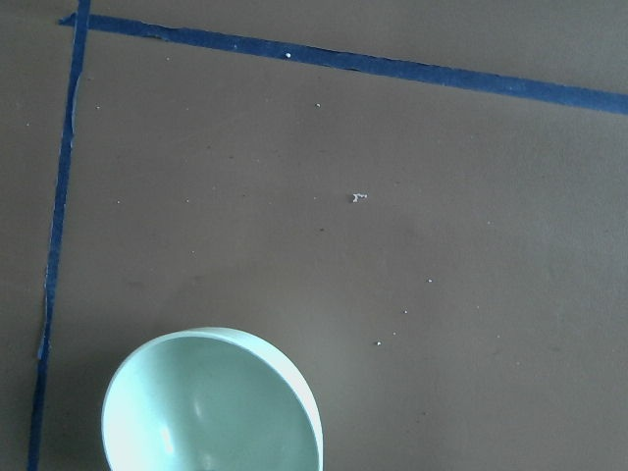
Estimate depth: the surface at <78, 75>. Depth: 31.1 cm.
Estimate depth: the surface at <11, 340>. The camera is 35.1 cm from the surface at <11, 340>.
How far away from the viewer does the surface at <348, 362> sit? Roughly 29.0 cm from the viewpoint.
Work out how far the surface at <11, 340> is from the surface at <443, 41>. About 37.5 cm, straight-line.
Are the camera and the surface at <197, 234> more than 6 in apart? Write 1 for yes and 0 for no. 1
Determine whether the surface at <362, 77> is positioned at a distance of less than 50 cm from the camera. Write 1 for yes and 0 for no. 1
